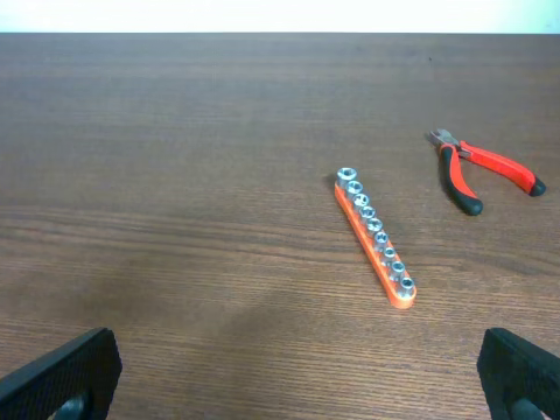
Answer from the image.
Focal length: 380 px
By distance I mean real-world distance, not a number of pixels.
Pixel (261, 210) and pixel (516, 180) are twenty-two centimetres apart.
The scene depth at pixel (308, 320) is twenty-four centimetres.
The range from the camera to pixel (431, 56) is forty-nine centimetres.
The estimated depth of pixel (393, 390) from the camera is twenty-one centimetres.
